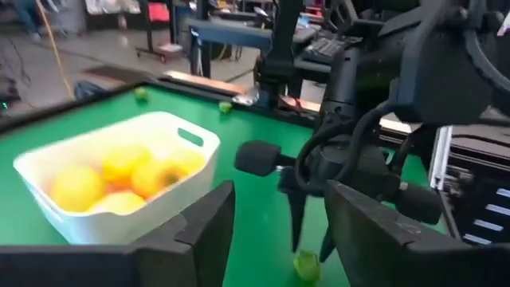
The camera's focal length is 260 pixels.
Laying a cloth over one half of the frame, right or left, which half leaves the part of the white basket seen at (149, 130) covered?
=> left
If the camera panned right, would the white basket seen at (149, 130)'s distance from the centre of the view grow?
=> yes
